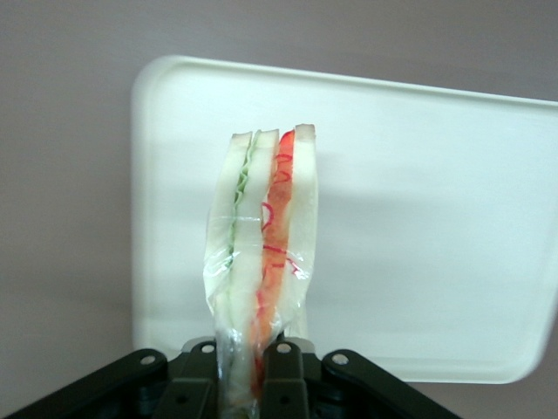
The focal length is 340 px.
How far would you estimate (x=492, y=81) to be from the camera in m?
0.268

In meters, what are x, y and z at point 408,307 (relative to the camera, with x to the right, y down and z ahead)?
(0.118, 0.087, 0.313)

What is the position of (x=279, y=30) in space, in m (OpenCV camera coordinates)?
(-0.001, -0.135, 0.249)

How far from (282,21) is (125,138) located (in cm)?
14.7

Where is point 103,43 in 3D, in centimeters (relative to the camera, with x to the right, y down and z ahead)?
(-12.9, -12.3, 24.3)

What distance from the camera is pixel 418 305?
313 millimetres

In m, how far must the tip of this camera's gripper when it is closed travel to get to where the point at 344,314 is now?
0.166

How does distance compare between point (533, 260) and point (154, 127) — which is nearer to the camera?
point (154, 127)

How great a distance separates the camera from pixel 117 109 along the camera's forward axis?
25.4 centimetres

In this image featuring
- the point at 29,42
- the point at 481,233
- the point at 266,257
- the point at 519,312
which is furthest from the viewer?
the point at 519,312

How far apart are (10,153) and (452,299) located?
39.1 centimetres

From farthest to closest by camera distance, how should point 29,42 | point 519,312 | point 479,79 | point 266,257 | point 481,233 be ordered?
point 519,312, point 481,233, point 479,79, point 29,42, point 266,257

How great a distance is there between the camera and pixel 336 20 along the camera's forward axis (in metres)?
0.250

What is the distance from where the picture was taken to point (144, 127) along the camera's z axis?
25.8cm

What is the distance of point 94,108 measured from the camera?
25.3 cm

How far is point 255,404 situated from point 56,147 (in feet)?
0.817

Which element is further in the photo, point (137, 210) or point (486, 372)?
point (486, 372)

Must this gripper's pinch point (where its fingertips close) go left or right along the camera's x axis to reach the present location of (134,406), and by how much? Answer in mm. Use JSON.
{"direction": "left", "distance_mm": 34}

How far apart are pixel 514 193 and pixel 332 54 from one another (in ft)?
0.649

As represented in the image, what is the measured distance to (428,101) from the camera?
0.881 feet

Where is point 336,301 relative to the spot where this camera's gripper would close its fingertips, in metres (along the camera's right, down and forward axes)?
(0.062, 0.026, 0.141)

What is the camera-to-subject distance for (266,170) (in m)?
0.140

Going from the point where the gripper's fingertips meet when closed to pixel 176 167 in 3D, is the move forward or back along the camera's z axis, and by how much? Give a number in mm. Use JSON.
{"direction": "forward", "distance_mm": 102}

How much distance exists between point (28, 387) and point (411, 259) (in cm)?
36.4

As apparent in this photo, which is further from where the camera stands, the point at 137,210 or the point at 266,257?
the point at 137,210

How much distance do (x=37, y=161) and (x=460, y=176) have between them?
341mm

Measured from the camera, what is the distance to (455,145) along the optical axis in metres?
0.279
